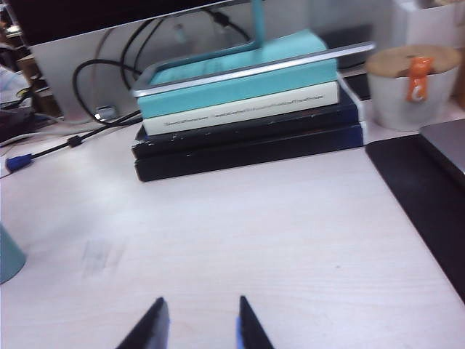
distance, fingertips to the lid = 39.4 centimeters.
